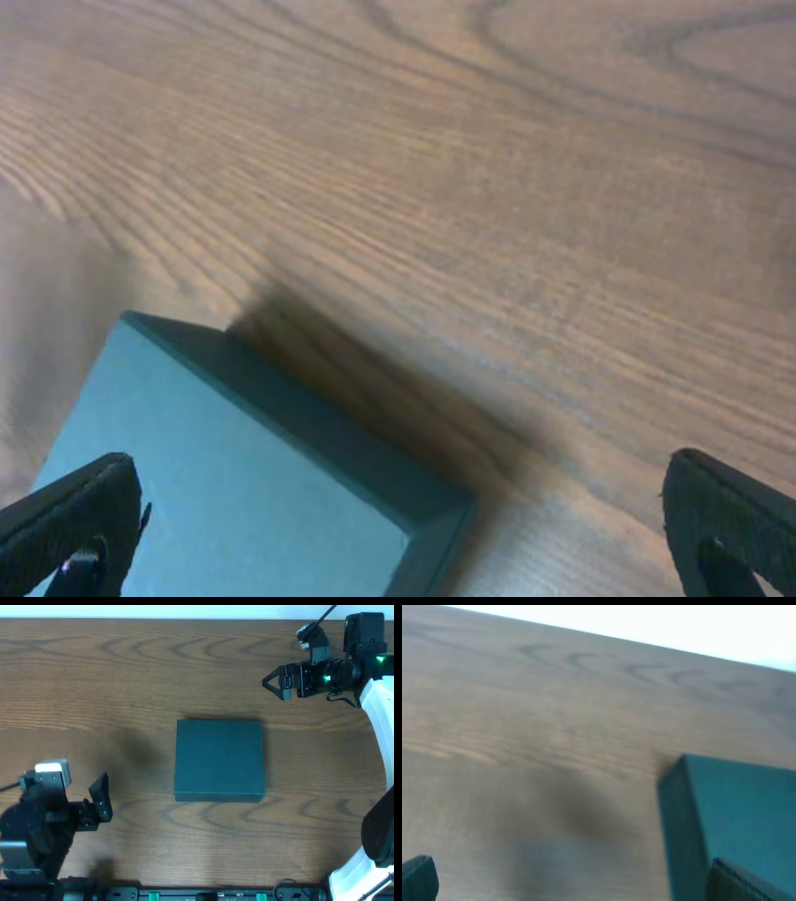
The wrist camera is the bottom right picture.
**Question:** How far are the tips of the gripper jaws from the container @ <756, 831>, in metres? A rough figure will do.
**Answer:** 0.28 m from the fingertips.

